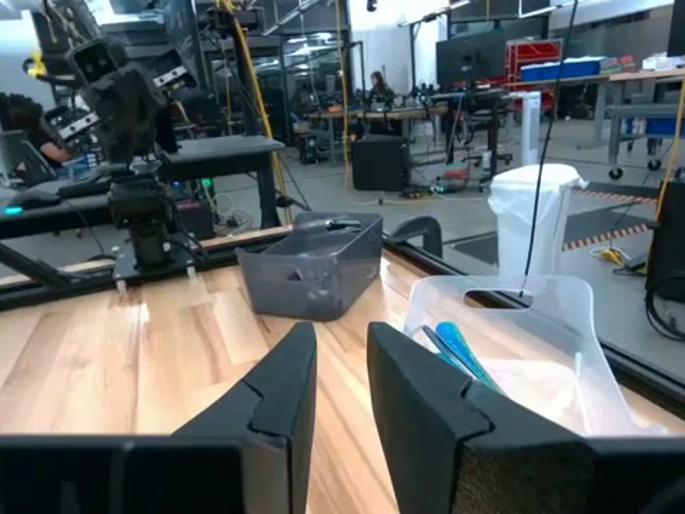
[request] How far is the spot at pixel [237, 166] away from the spot at pixel [261, 334] (millimeters)? Return JSON.
[reply] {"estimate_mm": 737}
[request] closest to cam between the spot at pixel [338, 479] and the spot at pixel [237, 166]? Return JSON.
[reply] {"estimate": "spot at pixel [338, 479]"}
[request] how far apart the spot at pixel [280, 67] and the spot at pixel [458, 90]
I need it in millimeters. Return JSON.
[reply] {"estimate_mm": 1725}
[request] Which is closer to where the photo was taken from, the spot at pixel [523, 132] or the spot at pixel [151, 76]? Return JSON.
[reply] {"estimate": "spot at pixel [151, 76]"}
[request] how far is the spot at pixel [151, 76] from the spot at pixel [338, 479] in real life
I need it in millimeters. Return JSON.
[reply] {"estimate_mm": 492}
